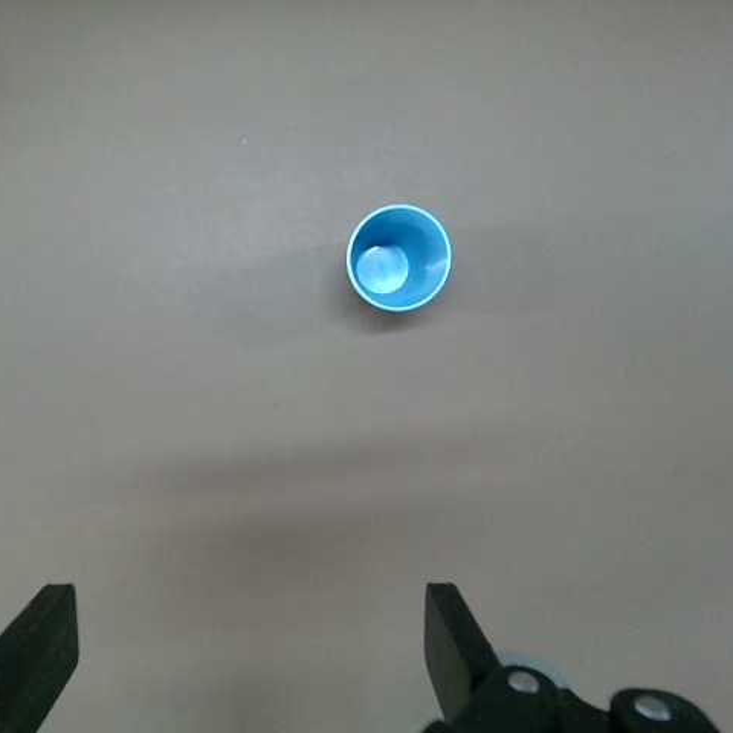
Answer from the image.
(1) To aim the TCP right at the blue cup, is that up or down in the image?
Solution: up
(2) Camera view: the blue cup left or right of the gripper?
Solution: right
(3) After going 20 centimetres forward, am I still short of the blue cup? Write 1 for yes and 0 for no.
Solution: 1
